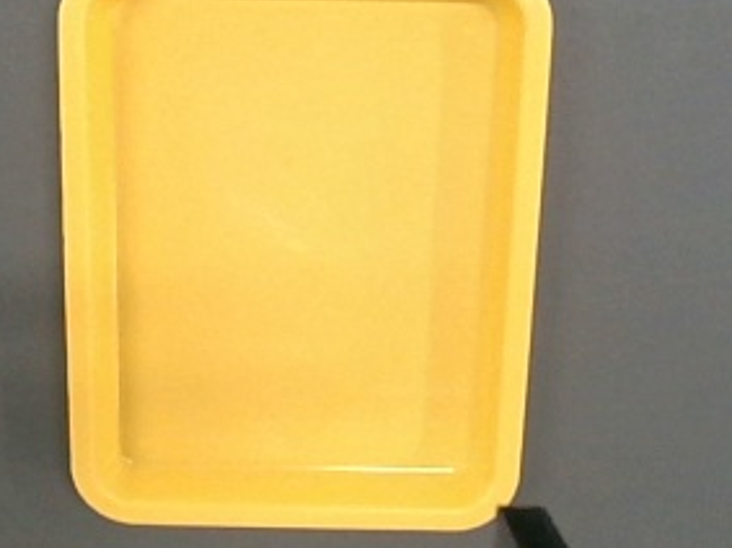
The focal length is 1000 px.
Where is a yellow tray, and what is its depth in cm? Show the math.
Location: (306, 239)
Edges: (63, 237), (537, 247)
Apparent size = sqrt((537 - 63)^2 + (247 - 237)^2) = 474 px
Physical size: about 26.6 cm
Depth = focal length * physical size / apparent size = 1000 * 26.6 / 474 = 56.1 cm
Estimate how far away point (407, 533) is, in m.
0.626
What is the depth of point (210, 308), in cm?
59.8
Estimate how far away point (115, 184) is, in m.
0.583
